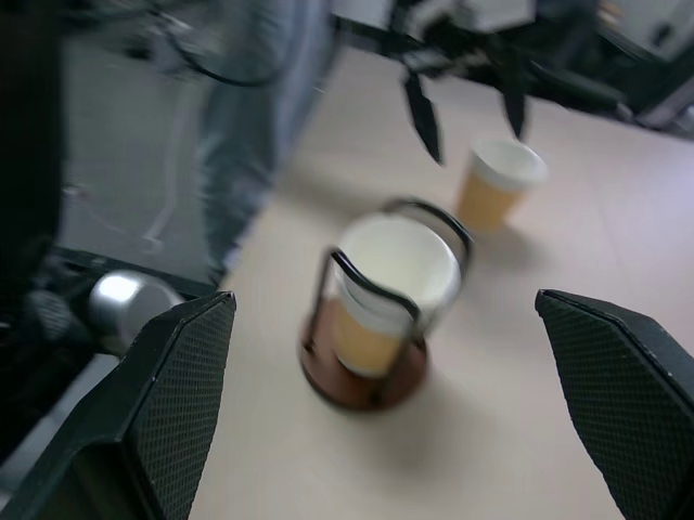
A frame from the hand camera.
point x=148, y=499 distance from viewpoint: 6 centimeters
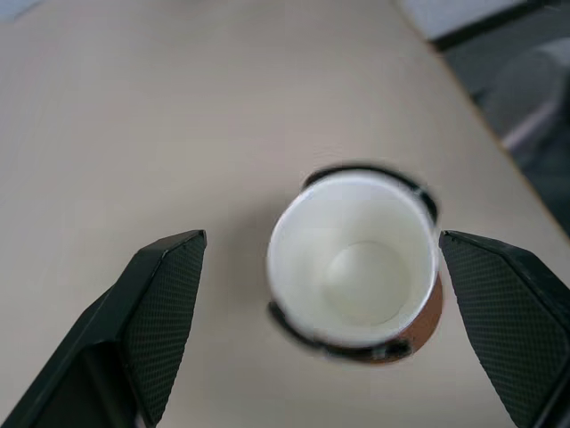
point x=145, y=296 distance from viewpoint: 6 centimeters
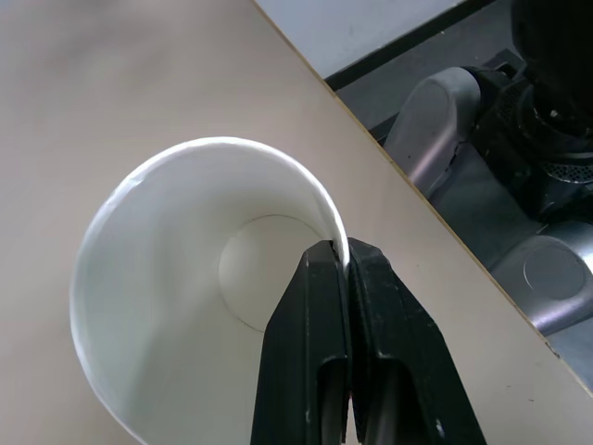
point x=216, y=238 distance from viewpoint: 15 centimeters
